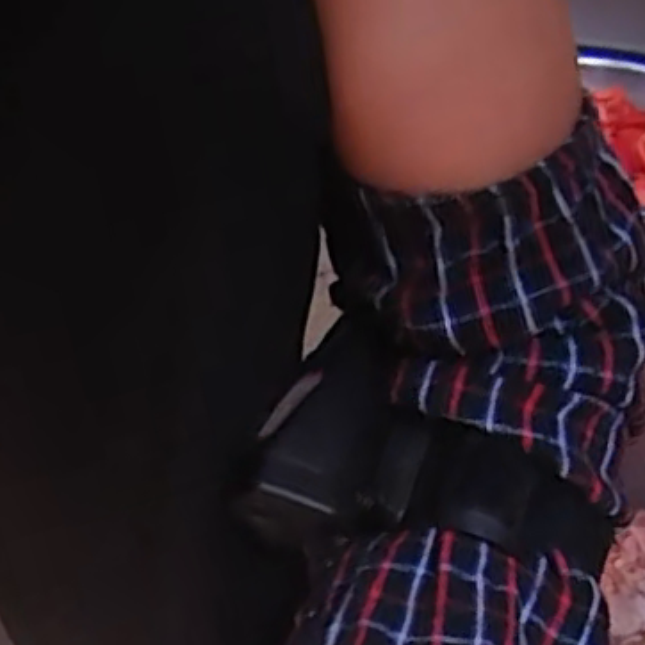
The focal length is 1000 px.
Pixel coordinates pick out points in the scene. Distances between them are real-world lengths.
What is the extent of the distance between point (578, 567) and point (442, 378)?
68mm

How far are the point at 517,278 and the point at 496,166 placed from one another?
0.035m

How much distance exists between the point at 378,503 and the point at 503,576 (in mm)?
43

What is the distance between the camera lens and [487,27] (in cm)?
24.1

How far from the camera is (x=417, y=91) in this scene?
0.247m

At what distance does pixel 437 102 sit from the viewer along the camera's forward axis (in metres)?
0.248

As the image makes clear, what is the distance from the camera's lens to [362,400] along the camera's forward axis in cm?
30.5

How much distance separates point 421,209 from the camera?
10.68 inches

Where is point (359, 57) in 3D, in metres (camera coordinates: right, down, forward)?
(0.010, -0.062, 0.248)

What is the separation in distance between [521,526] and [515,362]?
4.8cm

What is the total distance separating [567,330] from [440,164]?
69 millimetres

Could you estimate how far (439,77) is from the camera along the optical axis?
9.61 inches

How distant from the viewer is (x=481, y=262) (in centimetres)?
28.1

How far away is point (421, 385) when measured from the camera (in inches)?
11.70

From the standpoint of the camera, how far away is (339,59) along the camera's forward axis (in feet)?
0.832

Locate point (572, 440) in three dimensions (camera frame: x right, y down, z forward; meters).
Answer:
(0.073, 0.034, 0.283)

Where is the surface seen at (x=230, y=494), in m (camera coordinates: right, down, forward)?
(-0.025, 0.048, 0.278)

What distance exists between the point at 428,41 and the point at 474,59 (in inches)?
0.47
